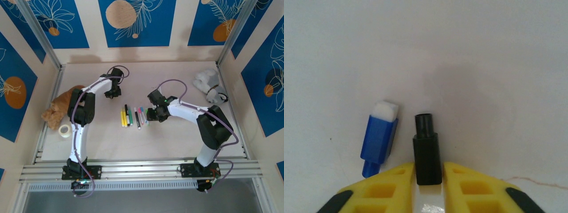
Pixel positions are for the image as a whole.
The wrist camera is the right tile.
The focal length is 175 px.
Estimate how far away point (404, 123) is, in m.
0.096
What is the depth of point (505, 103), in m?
0.088
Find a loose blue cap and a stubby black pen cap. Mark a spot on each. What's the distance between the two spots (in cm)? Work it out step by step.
Loose blue cap: at (378, 137), depth ≈ 8.6 cm
Stubby black pen cap: at (427, 153), depth ≈ 8.6 cm
Difference in the image plane ≈ 2.5 cm
Depth difference = 8.6 - 8.6 = 0.0 cm
Distance = sqrt(difference in the image plane^2 + depth difference^2) = sqrt(2.5^2 + 0.0^2) = 2.5 cm
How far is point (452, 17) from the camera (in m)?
0.087
